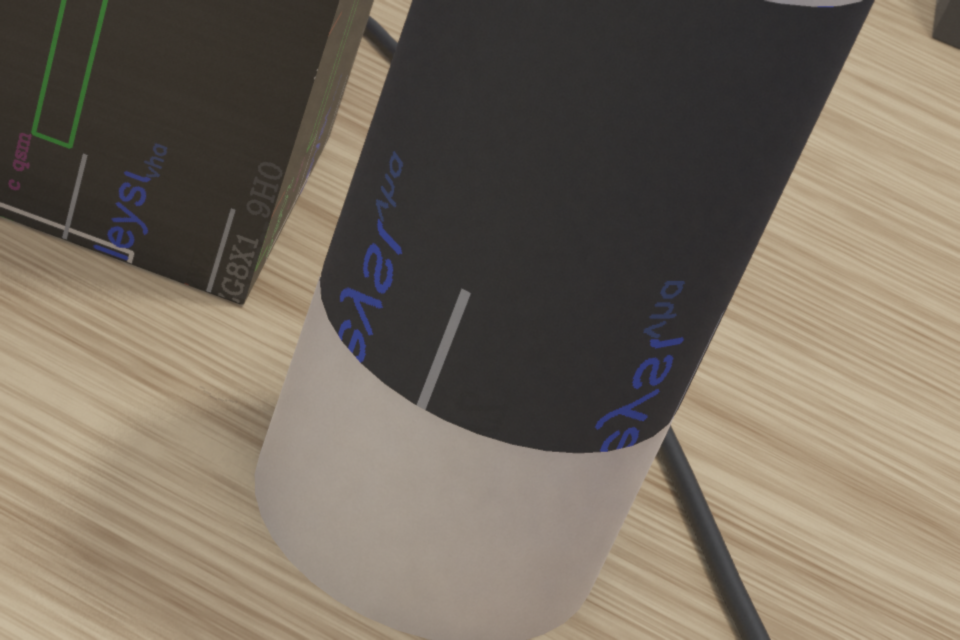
Query: Say the depth of the surface at [37, 221]. (Unit: inches) Tell me briefly.
Result: 13.9 inches from the camera.
Query: Is the surface at [847, 154] further away from the camera than the surface at [413, 526]? Reply YES or NO.
Result: YES
Query: What distance separates the surface at [745, 623] from the camera, in inches? Tell me briefly.
Result: I'd estimate 12.7 inches.
Query: Give me the direct distance from the surface at [37, 221] to the surface at [847, 154]. (Unit: inches) Tell me briefly.
Result: Around 9.1 inches.
Query: Is it the surface at [87, 145] or the surface at [369, 448] that's closer to the camera? Tell me briefly.
Result: Going with the surface at [369, 448].
